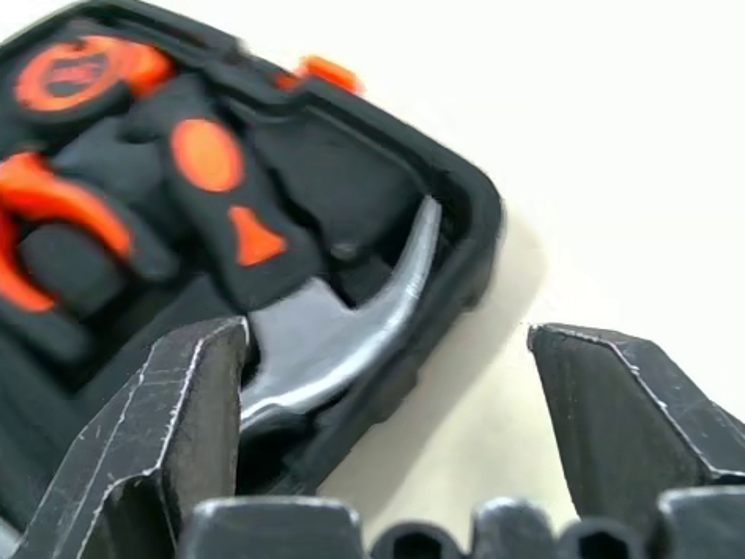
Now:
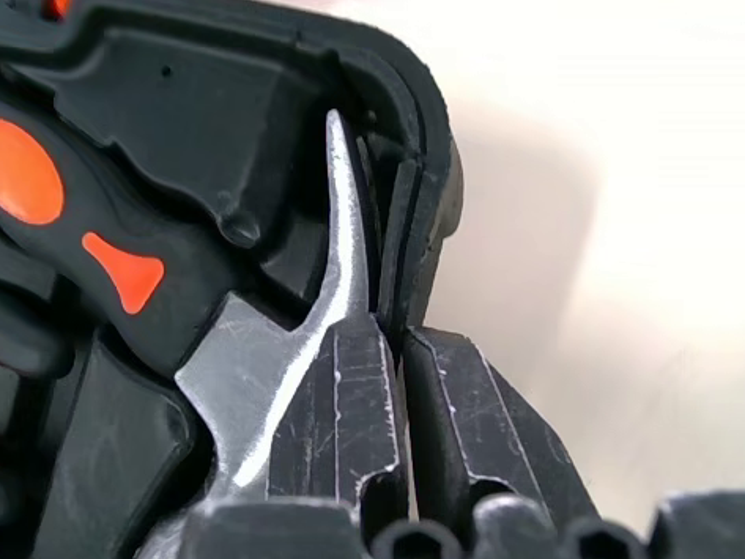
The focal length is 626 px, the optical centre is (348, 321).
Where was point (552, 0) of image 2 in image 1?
[636, 1]
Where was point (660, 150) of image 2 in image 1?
[702, 117]
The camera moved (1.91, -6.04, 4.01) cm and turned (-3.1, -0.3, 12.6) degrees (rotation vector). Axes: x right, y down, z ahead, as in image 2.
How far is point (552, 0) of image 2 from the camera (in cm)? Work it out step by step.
Match in image 1: (636, 1)
Lens distortion: small
With the camera's turn undone = (636, 1) rotated by (3.1, 0.3, -12.6) degrees = (566, -102)
Disparity in y = -102 - 0 = -102 px
Pixels from centre = -102 - 321 = -423 px
Depth = (focal length · move down - pixels from centre · move ahead) / disparity = (626 · (-6.04) - (-423) · 4.01) / (-102) = (-3781.04 - (-1696.23)) / (-102) = -2084.81 / (-102) = 20.4 cm
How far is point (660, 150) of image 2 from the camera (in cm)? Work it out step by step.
Match in image 1: (702, 117)
Lens distortion: small
With the camera's turn undone = (702, 117) rotated by (3.1, 0.3, -12.6) degrees = (656, 3)
Disparity in y = 3 - 150 = -147 px
Pixels from centre = 3 - 321 = -318 px
Depth = (focal length · move down - pixels from centre · move ahead) / disparity = (626 · (-6.04) - (-318) · 4.01) / (-147) = (-3781.04 - (-1275.18)) / (-147) = -2505.86 / (-147) = 17.0 cm
